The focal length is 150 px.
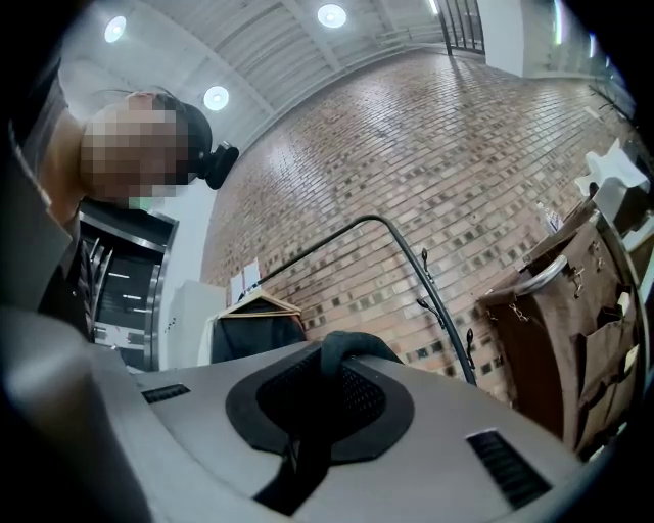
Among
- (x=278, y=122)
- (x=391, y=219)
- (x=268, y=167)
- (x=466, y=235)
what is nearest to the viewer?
(x=466, y=235)

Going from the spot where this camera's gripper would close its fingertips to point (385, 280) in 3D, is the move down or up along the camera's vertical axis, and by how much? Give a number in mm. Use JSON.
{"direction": "down", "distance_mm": 39}

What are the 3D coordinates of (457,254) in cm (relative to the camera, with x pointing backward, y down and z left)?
(-58.4, -3.0, -59.1)

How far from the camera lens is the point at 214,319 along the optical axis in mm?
654

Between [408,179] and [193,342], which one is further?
[193,342]

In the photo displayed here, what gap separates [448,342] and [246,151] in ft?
15.125

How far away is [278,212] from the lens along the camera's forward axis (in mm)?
1348

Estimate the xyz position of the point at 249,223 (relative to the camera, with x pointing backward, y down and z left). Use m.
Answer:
(-1.582, -0.422, 0.853)

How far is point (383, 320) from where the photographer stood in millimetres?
671

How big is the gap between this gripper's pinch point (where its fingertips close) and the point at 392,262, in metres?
0.707

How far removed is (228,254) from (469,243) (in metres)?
2.110

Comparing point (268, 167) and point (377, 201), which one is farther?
point (268, 167)

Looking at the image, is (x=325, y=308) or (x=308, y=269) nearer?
(x=325, y=308)

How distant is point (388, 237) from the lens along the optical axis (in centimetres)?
77.7

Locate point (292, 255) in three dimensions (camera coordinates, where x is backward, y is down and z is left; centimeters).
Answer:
(-108.4, -3.9, 24.5)

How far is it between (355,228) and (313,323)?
0.602 m

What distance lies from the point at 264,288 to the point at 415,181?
126.7cm

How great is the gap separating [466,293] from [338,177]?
1099 millimetres

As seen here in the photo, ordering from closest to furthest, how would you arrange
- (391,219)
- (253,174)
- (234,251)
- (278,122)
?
1. (391,219)
2. (234,251)
3. (253,174)
4. (278,122)

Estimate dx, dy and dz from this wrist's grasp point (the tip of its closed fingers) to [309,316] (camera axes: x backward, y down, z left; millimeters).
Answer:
(-765, 266, 99)

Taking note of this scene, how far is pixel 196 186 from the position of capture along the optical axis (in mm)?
2683

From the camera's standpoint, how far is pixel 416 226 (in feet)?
2.356

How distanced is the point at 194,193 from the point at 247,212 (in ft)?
7.439

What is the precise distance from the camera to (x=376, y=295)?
0.722 meters

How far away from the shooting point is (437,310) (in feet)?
1.296

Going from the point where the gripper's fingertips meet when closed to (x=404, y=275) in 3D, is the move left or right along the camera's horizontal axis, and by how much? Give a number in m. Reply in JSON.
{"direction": "right", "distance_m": 0.368}

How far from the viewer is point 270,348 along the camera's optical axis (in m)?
0.674
